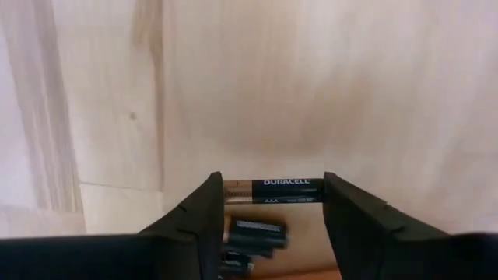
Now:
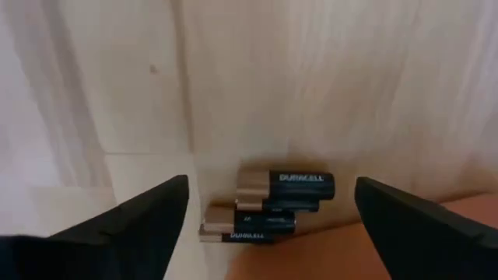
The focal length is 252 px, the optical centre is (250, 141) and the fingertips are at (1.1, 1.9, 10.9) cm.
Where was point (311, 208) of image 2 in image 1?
[266, 255]
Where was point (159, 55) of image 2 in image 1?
[139, 105]
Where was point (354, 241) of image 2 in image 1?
out of view
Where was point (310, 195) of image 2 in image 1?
[265, 243]
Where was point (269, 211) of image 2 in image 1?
[228, 254]
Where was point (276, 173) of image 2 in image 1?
[237, 219]
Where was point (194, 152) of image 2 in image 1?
[163, 191]
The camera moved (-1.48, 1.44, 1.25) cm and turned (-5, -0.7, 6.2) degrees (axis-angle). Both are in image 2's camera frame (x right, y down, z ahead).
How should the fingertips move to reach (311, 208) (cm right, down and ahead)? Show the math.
Same point in image 1: (266, 255)
Lens distortion: small
With the camera's turn undone = (266, 255) rotated by (5, 0.7, -6.2) degrees = (279, 227)
Disparity in x = 279 - 311 = -32 px
Pixels from centre = 279 - 250 = 29 px
Depth = (focal length * move right - pixels from centre * move ahead) / disparity = (252 * (-1.48) - 29 * 1.25) / (-32) = (-372.96 - 36.25) / (-32) = -409.21 / (-32) = 12.8 cm
Right of the camera = (x - centre x) * depth / focal length = (311 - 250) * 12.8 / 252 = 3.1 cm
Down from the camera = (y - centre y) * depth / focal length = (208 - 141) * 12.8 / 252 = 3.4 cm
Offset = (right, down, depth) - fingertips = (3.1, 3.4, 12.8) - (1.1, 1.9, 10.9) = (2.0, 1.5, 1.9) cm
Between the fingers? no
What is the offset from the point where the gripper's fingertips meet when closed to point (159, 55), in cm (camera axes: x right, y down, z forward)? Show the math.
Same point in image 1: (139, 105)
Lens distortion: small
With the camera's turn undone = (139, 105) rotated by (5, 0.7, -6.2) degrees = (137, 95)
Disparity in y = 95 - 55 = 40 px
Pixels from centre = 95 - 141 = -46 px
Depth = (focal length * move down - pixels from centre * move ahead) / disparity = (252 * 1.44 - (-46) * 1.25) / 40 = (362.88 - (-57.5)) / 40 = 420.38 / 40 = 10.5 cm
Right of the camera = (x - centre x) * depth / focal length = (159 - 250) * 10.5 / 252 = -3.8 cm
Down from the camera = (y - centre y) * depth / focal length = (55 - 141) * 10.5 / 252 = -3.6 cm
Offset = (right, down, depth) - fingertips = (-3.8, -3.6, 10.5) - (1.1, 1.9, 10.9) = (-4.9, -5.5, -0.4) cm
Between the fingers? no
